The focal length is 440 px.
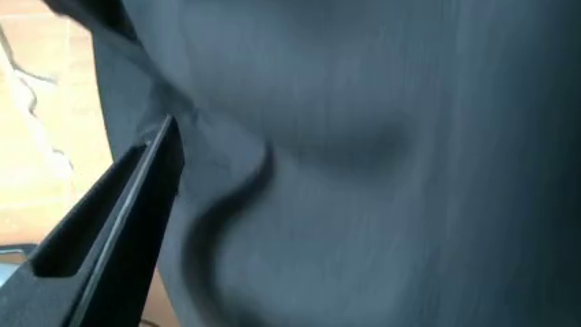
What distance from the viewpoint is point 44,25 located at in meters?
1.705

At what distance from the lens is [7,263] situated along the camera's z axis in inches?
37.31

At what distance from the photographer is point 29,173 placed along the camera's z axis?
1.379 meters

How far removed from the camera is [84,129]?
1.491m

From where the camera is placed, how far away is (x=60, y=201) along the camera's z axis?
4.384ft
